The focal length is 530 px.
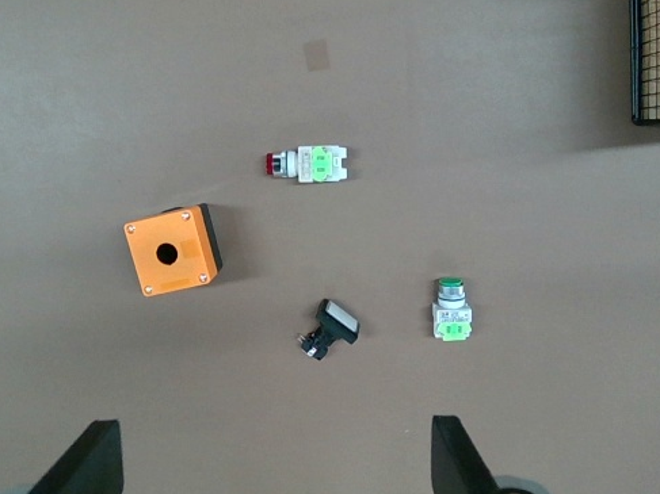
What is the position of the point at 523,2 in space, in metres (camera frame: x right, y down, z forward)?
(0.195, -0.247, 0.524)

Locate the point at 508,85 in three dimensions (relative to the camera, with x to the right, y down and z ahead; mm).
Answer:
(184, -166, 540)

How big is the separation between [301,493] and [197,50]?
52.0 centimetres

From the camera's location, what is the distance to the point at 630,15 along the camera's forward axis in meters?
0.526

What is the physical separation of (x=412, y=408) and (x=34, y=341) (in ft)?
1.457

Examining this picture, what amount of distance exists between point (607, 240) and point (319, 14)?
389mm

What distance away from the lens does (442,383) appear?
0.605 metres

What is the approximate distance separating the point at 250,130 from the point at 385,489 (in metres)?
0.446

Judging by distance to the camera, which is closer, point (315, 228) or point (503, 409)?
point (315, 228)

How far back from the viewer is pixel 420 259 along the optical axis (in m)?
0.577

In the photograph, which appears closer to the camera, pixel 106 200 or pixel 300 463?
pixel 106 200

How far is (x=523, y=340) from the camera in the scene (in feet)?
1.949

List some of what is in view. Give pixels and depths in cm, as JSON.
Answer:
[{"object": "orange box", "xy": [170, 249], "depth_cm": 52.0}, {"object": "green-capped button", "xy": [451, 309], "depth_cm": 56.2}, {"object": "red button", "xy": [309, 164], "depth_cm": 53.1}]

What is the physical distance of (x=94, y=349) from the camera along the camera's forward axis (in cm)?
60.1

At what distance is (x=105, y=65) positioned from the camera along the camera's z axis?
53.8 centimetres

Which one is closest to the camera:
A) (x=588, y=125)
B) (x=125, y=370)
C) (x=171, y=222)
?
(x=171, y=222)

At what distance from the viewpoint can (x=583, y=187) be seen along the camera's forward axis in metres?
0.560

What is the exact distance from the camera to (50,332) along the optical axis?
59.7cm
